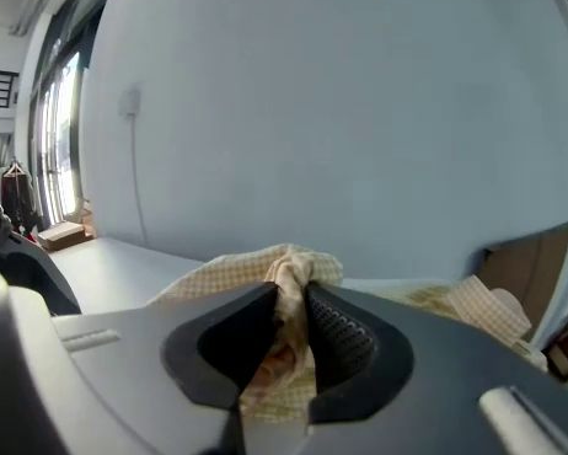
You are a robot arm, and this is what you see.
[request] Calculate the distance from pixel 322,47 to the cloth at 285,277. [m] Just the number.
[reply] 0.485
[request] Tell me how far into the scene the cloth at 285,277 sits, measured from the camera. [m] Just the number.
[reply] 0.111
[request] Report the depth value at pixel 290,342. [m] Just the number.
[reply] 0.110
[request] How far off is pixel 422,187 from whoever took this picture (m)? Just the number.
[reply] 0.361
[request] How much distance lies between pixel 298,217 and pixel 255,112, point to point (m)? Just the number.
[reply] 0.273
